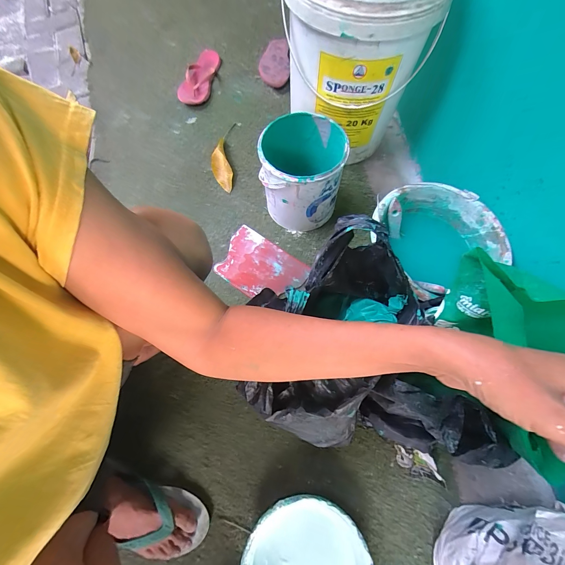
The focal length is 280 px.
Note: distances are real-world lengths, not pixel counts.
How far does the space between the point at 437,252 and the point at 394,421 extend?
14.80 inches

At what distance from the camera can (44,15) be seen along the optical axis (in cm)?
111.7

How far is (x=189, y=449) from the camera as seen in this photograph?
0.549m

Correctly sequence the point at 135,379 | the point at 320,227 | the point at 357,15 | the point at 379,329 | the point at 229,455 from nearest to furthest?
the point at 379,329, the point at 357,15, the point at 229,455, the point at 135,379, the point at 320,227

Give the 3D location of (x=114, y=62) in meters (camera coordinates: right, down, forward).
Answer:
(-0.590, -0.773, 0.985)

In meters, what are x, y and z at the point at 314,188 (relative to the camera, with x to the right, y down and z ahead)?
(0.065, -0.189, 0.566)

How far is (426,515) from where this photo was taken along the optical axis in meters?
0.501

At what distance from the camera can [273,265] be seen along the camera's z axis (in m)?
0.682

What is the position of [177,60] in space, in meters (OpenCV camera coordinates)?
(-0.360, -0.760, 0.959)

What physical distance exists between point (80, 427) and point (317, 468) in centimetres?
44.3

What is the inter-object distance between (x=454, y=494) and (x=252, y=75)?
1201 mm

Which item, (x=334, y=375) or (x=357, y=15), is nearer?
(x=334, y=375)

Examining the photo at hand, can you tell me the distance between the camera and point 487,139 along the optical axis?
82.0 centimetres

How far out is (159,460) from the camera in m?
0.547

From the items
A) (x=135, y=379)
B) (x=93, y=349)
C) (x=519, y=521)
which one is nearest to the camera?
(x=93, y=349)

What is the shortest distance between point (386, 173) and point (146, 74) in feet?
2.853

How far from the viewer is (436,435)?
1.135 ft

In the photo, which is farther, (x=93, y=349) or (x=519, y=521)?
(x=519, y=521)

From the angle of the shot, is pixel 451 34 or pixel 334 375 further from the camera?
pixel 451 34

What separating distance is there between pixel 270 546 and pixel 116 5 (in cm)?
176.0

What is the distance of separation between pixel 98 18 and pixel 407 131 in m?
1.242

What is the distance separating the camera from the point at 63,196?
7.25 inches

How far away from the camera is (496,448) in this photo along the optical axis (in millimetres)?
362
